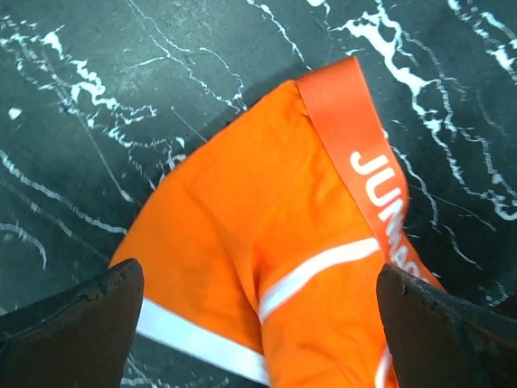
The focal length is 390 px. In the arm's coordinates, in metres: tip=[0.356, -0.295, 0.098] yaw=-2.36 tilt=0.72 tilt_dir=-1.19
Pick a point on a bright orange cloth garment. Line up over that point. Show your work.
Bright orange cloth garment: at (259, 243)
Spot straight below the gripper: (225, 232)
Error right in the image ≈ 0.018 m
Error up in the image ≈ -0.007 m
Image right, in the arm's axes = (cos(yaw), sin(yaw)) = (cos(-2.36), sin(-2.36)) = (-0.710, -0.704)
Image up, in the arm's axes = (-sin(yaw), cos(yaw)) = (0.704, -0.710)
Move = error right × image right + error up × image up = 0.018 × (-0.710, -0.704) + (-0.007) × (0.704, -0.710) = (-0.018, -0.008) m
Target = tip + move = (0.356, -0.295) + (-0.018, -0.008) = (0.338, -0.303) m
Distance to move = √((-0.018)² + (-0.008)²) = 0.01970 m
Lined up before the move (within 0.02 m)? 0.01970 < 0.02, so yes
